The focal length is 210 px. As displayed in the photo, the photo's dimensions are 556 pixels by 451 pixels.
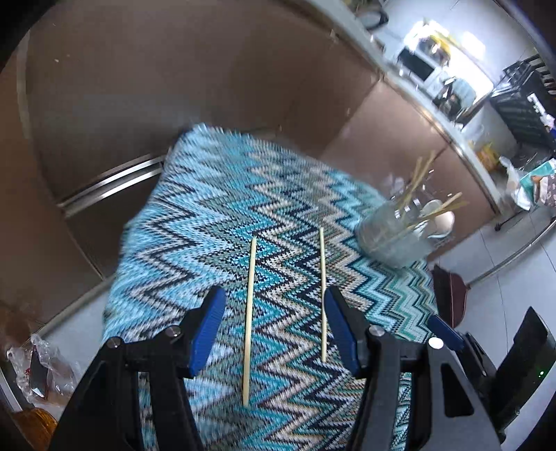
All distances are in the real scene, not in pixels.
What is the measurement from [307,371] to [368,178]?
1054 mm

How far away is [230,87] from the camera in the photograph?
11.90 inches

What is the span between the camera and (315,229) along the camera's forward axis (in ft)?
1.044

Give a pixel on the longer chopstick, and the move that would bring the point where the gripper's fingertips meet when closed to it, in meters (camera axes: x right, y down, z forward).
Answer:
(249, 319), offset (-0.026, 0.053, 0.075)

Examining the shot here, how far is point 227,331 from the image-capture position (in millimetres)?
192

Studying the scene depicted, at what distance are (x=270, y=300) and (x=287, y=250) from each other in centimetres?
7.3

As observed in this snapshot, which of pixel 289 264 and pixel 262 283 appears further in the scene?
pixel 289 264

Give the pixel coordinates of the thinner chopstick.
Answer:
[323, 291]

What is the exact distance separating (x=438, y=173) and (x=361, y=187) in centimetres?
70.0

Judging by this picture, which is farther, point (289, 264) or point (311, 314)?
point (289, 264)

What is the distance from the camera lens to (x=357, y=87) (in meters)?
0.658

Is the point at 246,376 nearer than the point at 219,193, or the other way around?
the point at 246,376

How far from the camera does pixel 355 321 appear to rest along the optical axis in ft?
0.287

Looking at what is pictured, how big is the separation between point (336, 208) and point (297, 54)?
0.332 m

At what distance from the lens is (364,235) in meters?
0.333

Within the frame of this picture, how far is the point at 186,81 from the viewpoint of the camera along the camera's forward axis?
22.7 centimetres

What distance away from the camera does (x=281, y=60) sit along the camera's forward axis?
0.313m

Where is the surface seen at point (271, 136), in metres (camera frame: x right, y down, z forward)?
(-0.011, -0.280, 0.572)

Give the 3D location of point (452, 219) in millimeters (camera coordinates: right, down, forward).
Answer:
(279, -23, 250)
